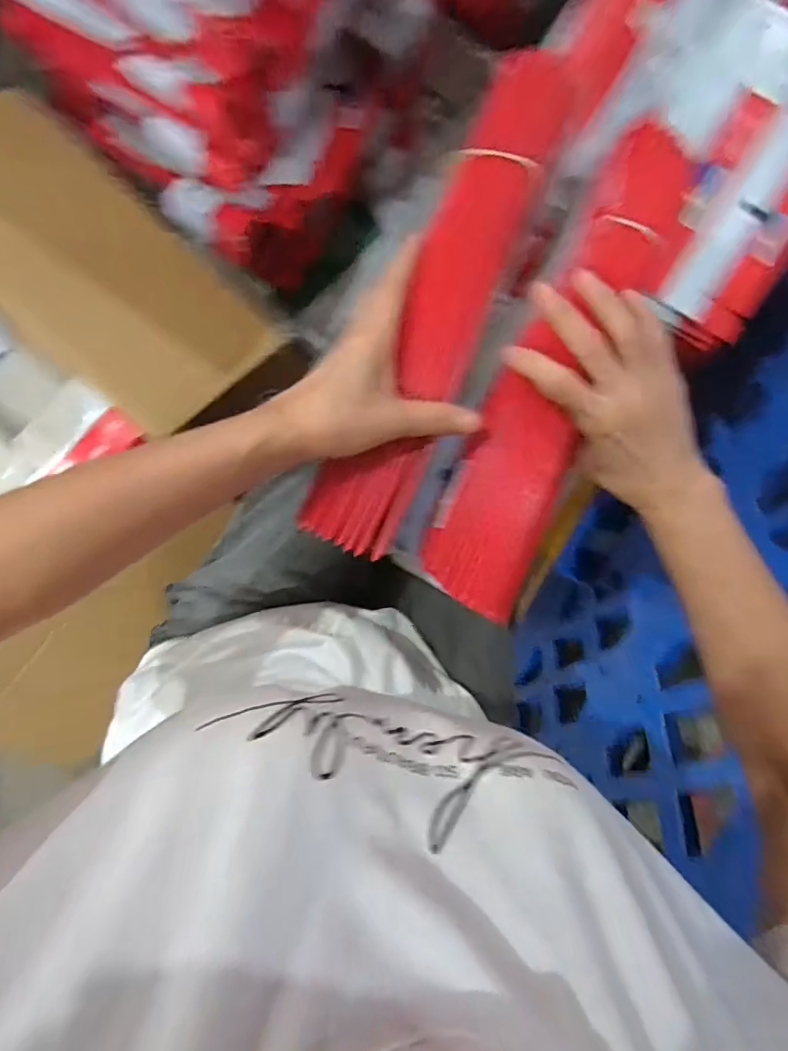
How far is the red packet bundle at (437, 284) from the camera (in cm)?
35.1
